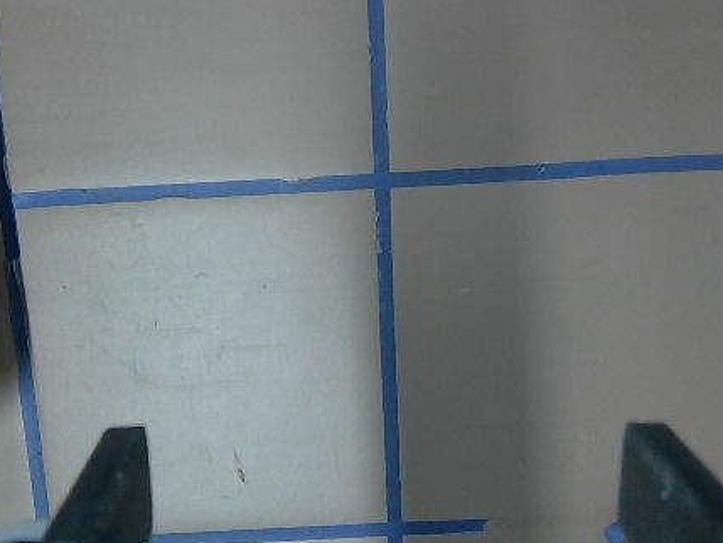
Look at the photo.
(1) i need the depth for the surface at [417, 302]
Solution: 0.504 m.
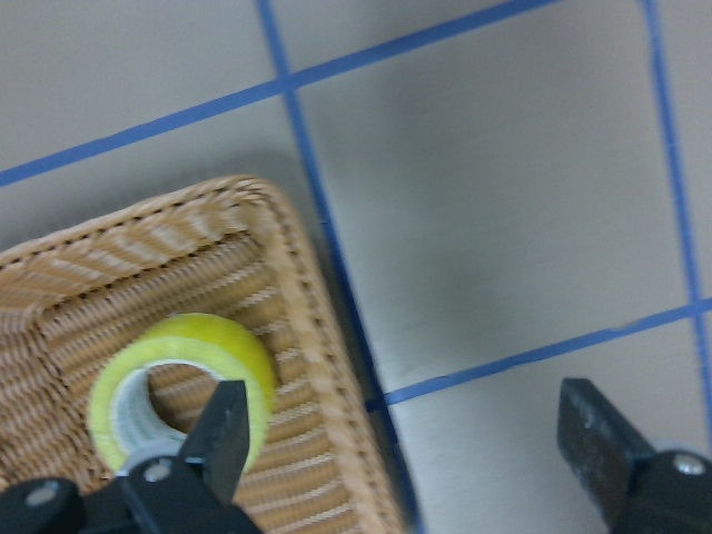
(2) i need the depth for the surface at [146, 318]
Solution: 0.358 m.
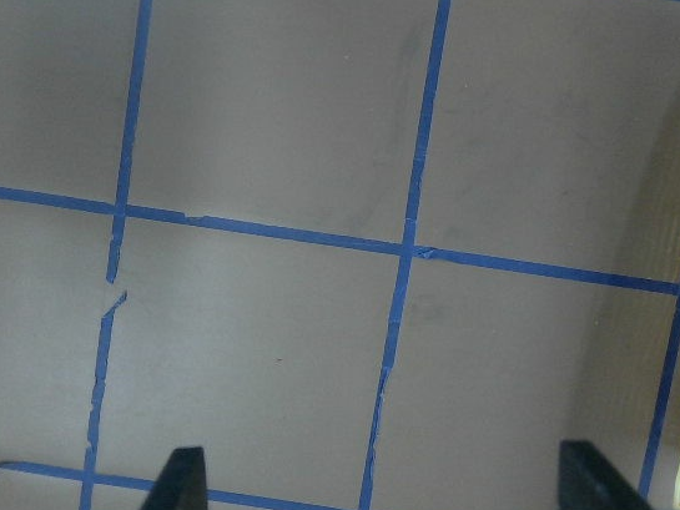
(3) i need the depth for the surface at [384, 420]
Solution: 0.498 m.
